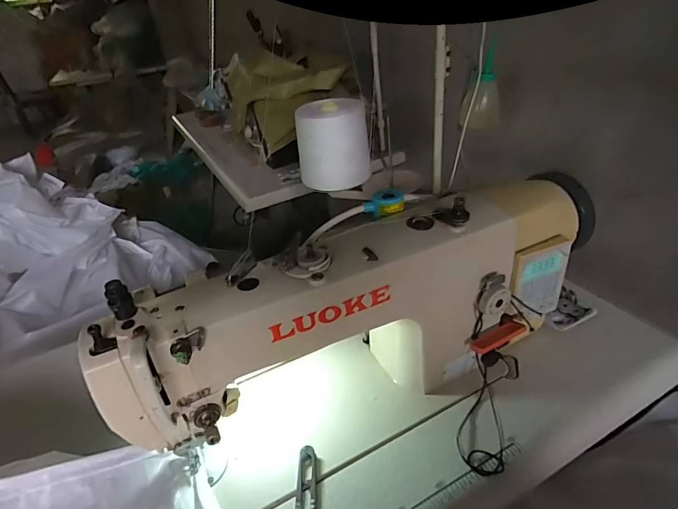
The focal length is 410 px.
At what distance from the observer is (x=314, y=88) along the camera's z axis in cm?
113.3

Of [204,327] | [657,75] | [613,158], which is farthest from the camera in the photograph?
[613,158]

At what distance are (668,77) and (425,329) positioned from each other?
73.7 centimetres

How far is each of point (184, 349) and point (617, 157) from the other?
36.69 inches

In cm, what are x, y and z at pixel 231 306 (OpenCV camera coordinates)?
(-9.7, 4.7, 37.0)

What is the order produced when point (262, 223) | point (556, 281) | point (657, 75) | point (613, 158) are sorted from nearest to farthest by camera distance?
point (556, 281)
point (657, 75)
point (613, 158)
point (262, 223)

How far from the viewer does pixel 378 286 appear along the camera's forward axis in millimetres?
414

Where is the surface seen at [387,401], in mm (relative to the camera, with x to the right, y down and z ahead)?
(62, 186, 520)

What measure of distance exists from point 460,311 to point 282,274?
23.1cm

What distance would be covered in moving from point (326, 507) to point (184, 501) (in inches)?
5.90

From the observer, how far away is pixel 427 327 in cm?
47.9

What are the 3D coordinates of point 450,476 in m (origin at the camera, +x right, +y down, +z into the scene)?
(0.119, 0.237, 0.438)

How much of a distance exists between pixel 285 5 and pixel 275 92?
2.183 ft

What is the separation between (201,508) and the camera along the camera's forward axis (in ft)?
1.369

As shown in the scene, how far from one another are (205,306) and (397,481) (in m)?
0.277

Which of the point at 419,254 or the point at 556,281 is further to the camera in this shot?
the point at 556,281

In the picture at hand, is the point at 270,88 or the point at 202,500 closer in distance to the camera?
the point at 202,500

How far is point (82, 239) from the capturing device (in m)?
1.146

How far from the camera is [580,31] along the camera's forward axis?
2.772ft

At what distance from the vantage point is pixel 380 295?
417 mm

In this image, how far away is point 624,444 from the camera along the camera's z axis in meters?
0.639

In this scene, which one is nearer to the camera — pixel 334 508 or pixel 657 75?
pixel 334 508

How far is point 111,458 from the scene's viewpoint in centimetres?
44.9
